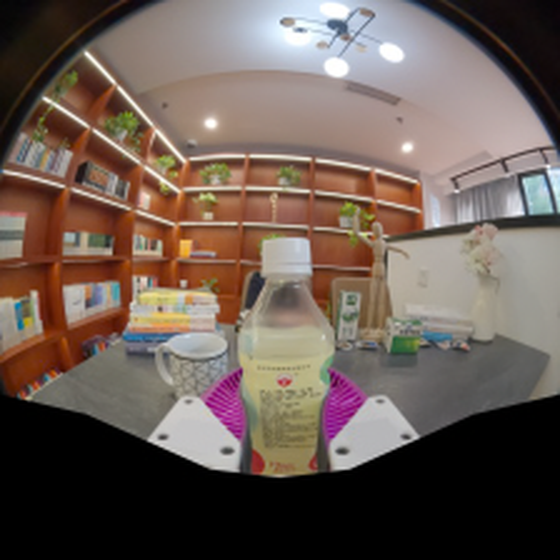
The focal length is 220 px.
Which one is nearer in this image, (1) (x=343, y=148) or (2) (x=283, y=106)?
(2) (x=283, y=106)

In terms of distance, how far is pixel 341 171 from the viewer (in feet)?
8.500

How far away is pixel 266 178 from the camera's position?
252.7 centimetres

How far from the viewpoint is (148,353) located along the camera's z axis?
375 mm

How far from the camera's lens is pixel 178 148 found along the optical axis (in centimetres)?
201.7

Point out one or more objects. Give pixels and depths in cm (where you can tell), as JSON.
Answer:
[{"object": "shelves", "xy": [101, 213], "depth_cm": 124.1}, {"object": "mug", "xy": [193, 366], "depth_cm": 22.0}, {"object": "capped bottle", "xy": [283, 338]}, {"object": "ceiling lamps", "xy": [336, 36]}]

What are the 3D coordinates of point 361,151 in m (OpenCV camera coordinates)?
(1.019, -1.627, 2.304)

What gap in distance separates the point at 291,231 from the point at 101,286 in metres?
2.106

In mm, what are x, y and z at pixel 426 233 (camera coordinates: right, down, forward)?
(803, -250, 996)

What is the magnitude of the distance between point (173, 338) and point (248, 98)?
6.961ft

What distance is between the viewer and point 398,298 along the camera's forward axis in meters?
1.294

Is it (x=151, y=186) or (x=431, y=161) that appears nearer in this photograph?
(x=151, y=186)

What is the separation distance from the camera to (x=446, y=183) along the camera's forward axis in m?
2.262

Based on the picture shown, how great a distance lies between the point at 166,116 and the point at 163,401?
8.080 ft

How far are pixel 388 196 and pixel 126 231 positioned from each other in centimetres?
313.5

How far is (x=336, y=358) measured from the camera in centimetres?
44.6

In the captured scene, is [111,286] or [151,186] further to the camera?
[151,186]

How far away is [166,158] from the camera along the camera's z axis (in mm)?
1805
